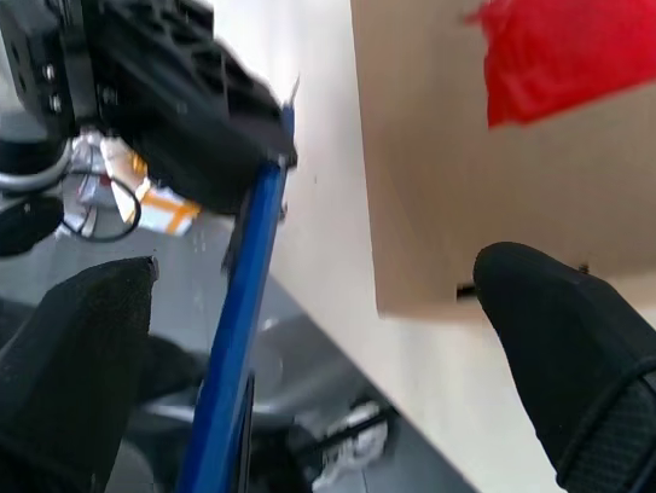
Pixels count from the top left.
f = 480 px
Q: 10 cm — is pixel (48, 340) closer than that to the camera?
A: yes
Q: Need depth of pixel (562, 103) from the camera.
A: 13.9 cm.
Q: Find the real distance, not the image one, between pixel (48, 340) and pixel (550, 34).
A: Roughly 15.4 cm.
